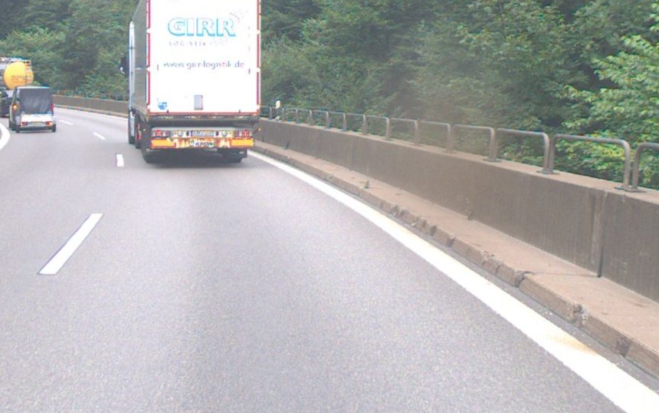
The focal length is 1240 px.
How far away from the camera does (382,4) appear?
61.1m

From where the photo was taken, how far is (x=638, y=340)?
7701 millimetres

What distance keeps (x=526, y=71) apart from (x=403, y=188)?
11.7m

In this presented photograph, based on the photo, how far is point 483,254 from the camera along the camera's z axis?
39.5 feet

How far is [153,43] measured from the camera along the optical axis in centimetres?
2622

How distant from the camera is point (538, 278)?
1021 centimetres

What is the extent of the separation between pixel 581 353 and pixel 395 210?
9.51m

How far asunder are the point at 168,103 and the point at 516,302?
58.8 feet

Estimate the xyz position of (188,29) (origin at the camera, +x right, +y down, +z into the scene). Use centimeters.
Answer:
(-306, -364, 2658)

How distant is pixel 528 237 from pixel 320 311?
4.42 meters

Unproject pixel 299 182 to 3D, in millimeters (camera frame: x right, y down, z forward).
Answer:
(-570, -431, 23098)

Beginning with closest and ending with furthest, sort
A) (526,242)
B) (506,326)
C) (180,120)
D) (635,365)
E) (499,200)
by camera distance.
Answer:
(635,365) → (506,326) → (526,242) → (499,200) → (180,120)

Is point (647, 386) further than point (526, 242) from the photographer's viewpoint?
No

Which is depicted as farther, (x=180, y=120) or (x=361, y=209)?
(x=180, y=120)

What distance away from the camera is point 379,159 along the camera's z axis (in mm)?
22702

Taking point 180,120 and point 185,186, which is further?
point 180,120

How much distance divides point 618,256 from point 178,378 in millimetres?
4679

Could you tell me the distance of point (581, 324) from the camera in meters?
8.70

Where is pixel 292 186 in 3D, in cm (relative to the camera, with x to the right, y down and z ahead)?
(-66, -34, 2217)

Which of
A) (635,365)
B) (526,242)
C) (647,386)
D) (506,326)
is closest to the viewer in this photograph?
(647,386)

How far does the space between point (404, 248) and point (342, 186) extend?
9023 mm

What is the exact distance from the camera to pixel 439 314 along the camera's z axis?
29.7 ft

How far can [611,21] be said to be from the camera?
35609mm
